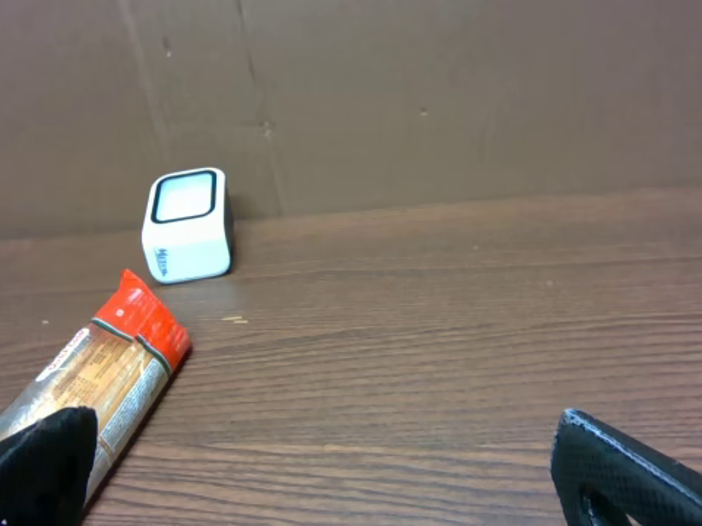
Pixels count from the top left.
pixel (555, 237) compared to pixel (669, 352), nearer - pixel (669, 352)
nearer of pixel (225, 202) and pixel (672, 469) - pixel (672, 469)
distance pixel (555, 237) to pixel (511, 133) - 14.3 cm
